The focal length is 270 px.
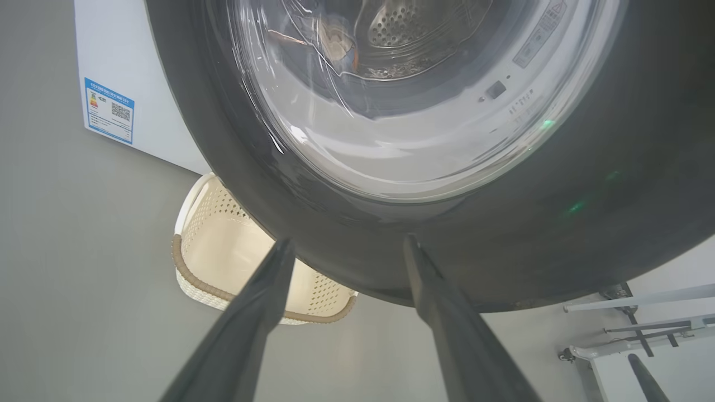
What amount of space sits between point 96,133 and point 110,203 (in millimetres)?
136

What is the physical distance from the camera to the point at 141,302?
1.235 feet

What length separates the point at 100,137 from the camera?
0.445 meters

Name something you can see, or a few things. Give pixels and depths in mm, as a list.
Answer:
- blue label [109,110]: 390 mm

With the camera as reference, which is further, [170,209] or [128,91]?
[170,209]

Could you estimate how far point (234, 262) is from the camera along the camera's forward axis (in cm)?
48.8

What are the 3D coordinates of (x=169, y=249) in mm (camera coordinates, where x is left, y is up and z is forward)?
(307, -89, 433)

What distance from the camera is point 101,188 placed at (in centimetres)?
41.3

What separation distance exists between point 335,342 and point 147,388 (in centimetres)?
29.2

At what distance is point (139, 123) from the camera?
1.340ft

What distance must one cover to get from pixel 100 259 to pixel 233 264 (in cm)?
18.6

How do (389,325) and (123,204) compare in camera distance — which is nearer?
(123,204)

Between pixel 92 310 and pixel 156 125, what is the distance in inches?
10.80

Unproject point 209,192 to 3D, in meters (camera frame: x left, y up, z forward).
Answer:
(0.232, 0.004, 0.419)

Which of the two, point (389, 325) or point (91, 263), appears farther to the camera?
point (389, 325)

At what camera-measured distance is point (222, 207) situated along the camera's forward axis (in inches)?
19.48

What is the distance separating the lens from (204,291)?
1.063ft

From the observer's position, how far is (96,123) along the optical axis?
16.20 inches
